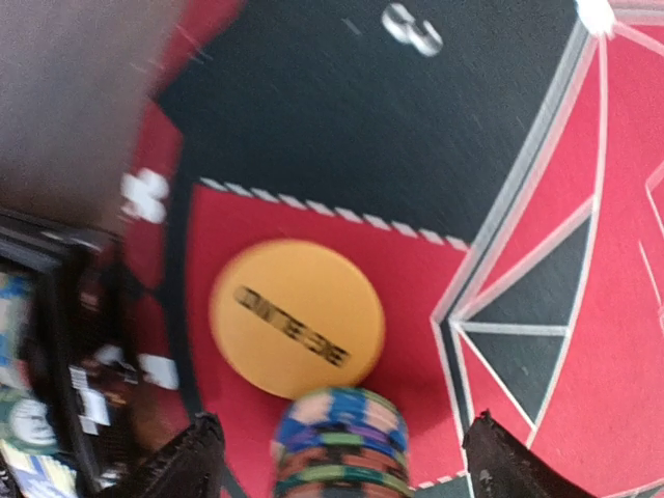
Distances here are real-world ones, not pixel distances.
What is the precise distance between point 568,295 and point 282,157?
9.5cm

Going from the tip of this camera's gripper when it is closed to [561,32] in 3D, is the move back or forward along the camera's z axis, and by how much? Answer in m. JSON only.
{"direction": "back", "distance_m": 0.019}

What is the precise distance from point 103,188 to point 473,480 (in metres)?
0.146

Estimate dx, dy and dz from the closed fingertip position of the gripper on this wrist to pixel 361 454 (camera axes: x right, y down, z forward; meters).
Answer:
(0.004, -0.004, -0.017)

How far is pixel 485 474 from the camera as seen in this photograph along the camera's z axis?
0.078 metres

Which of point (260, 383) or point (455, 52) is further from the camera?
point (260, 383)

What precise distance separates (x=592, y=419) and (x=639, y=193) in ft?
0.290

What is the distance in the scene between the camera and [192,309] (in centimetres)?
10.0

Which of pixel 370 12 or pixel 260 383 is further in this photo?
pixel 260 383

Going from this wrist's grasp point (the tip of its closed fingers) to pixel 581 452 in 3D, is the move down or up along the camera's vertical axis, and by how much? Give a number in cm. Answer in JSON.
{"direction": "down", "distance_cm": 3.1}

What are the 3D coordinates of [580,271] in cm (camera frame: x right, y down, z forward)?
(7.4, 0.4, 9.1)

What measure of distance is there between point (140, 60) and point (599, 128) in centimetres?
14.2

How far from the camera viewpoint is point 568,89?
0.079 meters

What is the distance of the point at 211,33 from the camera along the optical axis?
0.080 metres

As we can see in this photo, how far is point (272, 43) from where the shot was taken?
0.266ft

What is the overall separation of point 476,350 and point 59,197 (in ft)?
0.495

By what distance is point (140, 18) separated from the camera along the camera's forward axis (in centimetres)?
8.0

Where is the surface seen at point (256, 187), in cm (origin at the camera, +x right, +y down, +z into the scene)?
(-2.3, -1.9, 9.0)

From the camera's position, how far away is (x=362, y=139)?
0.086m

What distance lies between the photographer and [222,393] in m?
0.107

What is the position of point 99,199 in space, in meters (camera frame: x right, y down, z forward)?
(-0.080, -0.020, 0.095)

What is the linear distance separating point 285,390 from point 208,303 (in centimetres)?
3.6

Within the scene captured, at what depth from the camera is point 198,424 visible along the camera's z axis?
0.275 ft

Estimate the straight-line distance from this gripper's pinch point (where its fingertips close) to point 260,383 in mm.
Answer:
31
